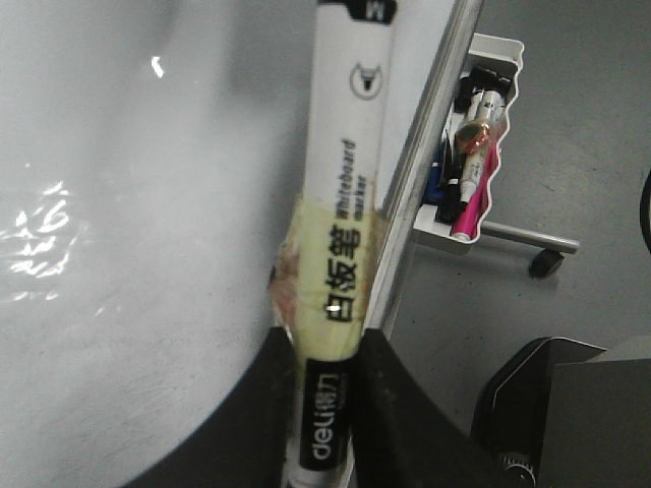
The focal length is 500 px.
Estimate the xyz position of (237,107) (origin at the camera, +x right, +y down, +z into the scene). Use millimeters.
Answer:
(-33, -43, 185)

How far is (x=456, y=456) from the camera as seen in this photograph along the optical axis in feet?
0.226

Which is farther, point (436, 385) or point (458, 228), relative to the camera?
point (436, 385)

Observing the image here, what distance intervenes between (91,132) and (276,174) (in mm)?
66

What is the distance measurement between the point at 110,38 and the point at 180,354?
0.102 m

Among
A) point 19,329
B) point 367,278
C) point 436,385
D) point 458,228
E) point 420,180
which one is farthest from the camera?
point 436,385

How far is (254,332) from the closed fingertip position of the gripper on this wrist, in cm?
6.9

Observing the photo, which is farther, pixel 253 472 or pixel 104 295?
pixel 104 295

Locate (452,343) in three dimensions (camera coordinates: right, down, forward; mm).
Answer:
(284, 269, 1134)

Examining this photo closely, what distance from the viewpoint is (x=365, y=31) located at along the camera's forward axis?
79 millimetres

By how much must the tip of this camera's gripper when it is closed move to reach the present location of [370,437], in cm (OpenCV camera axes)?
(0.8, 0.5, -2.7)

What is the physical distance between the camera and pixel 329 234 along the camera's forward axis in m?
0.090

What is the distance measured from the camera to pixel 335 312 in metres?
0.094

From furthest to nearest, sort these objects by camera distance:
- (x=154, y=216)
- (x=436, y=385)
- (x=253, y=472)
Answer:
(x=436, y=385)
(x=154, y=216)
(x=253, y=472)

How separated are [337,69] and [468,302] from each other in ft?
3.798

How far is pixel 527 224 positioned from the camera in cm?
124.1

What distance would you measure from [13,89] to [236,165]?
0.070 metres

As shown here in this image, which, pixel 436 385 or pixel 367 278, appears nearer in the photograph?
pixel 367 278

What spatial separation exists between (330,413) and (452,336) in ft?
3.617

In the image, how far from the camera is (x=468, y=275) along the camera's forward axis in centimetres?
119.8

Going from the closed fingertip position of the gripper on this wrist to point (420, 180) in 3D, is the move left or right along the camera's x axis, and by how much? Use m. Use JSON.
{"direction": "right", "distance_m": 0.048}

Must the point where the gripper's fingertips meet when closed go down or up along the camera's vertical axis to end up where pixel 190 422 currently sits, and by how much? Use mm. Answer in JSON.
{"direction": "down", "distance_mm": 31}

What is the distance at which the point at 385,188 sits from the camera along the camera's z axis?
0.801ft

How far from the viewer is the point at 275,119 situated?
0.638 ft

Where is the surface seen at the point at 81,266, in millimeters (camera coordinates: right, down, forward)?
(-71, 13, 147)

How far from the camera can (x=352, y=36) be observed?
3.13 inches

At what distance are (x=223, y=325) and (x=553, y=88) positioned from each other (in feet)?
4.720
